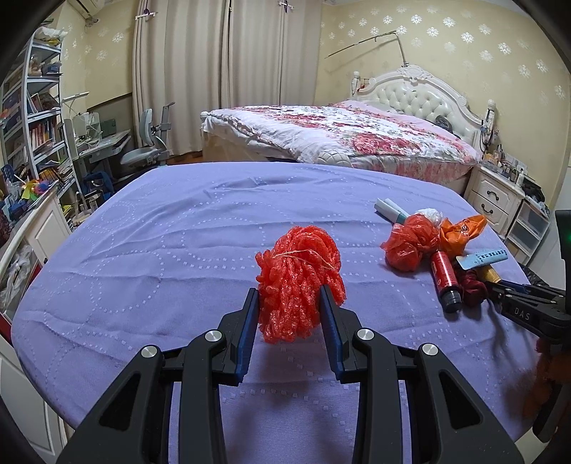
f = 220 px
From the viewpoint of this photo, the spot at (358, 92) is 231.0 cm away.
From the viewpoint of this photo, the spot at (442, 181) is 101.0 cm away.
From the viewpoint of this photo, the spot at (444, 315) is 16.2 cm away.
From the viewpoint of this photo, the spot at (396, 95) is 186.0 cm away.
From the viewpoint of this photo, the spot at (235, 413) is 10.5 cm away.
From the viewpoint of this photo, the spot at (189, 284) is 18.5 cm away.
